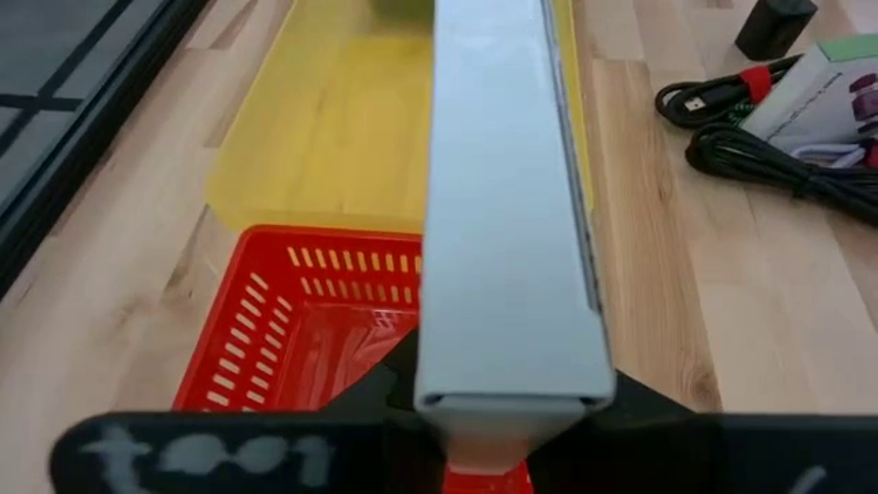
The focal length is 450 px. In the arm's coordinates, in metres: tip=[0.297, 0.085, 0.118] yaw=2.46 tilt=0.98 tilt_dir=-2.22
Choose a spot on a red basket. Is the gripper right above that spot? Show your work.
Red basket: at (318, 297)
Where the gripper would land: (483, 329)
Gap right in the image: about -0.081 m
Gap up in the image: about 0.071 m
Image right, in the arm's axes = (cos(yaw), sin(yaw)) = (cos(2.46), sin(2.46)) = (-0.777, 0.630)
Image up, in the arm's axes = (-sin(yaw), cos(yaw)) = (-0.630, -0.777)
Move = gap right * image right + gap up * image up = -0.081 * (-0.777, 0.630) + 0.071 * (-0.630, -0.777) = (0.018, -0.106) m
New position = tip + move = (0.297, 0.085) + (0.018, -0.106) = (0.315, -0.021) m
Length of the move = sqrt(0.018^2 + (-0.106)^2) = 0.108 m
Lined up (within 0.02 m)? 0.108 >= 0.02, so no
